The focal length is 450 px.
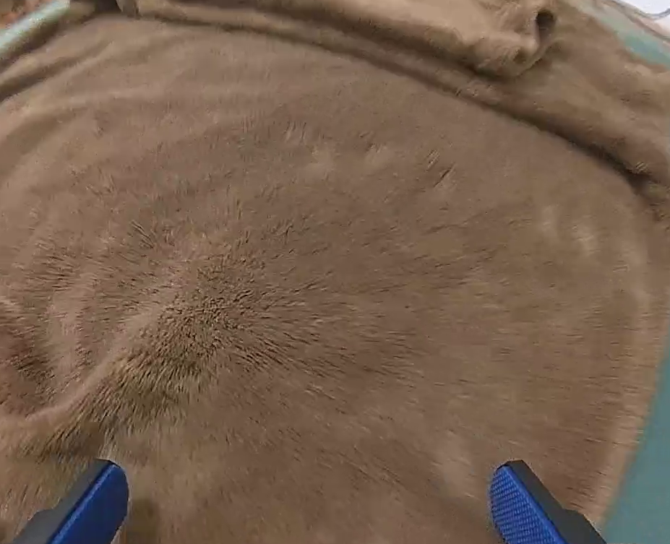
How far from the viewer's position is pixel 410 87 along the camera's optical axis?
221 mm

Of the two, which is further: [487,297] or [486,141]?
[486,141]

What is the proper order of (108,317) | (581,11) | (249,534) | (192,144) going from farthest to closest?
(581,11) → (192,144) → (108,317) → (249,534)

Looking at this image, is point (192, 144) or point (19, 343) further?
point (192, 144)

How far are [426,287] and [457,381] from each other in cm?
3.5

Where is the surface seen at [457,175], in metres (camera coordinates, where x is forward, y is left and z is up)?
(0.184, -0.053, 0.043)

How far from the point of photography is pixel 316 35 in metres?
0.232

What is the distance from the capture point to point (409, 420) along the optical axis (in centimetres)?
12.5

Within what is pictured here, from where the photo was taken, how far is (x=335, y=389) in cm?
12.9

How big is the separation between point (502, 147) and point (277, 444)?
16.8 centimetres

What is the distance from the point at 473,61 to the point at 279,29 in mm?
115

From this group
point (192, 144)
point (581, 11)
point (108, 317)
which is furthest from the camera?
point (581, 11)

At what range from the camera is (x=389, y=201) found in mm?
173

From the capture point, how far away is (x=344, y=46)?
0.228 m

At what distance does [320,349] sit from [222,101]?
0.142m

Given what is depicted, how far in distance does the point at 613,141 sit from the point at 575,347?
12.1 cm

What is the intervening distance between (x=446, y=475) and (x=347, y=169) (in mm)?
124

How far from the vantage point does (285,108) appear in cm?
20.5

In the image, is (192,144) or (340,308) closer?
(340,308)

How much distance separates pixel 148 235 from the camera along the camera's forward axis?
6.20 inches

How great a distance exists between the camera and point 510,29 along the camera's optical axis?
0.229 m

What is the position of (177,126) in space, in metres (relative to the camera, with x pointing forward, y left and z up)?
(0.195, 0.074, 0.072)

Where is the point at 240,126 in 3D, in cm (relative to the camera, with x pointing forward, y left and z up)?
(19.5, 4.3, 6.8)
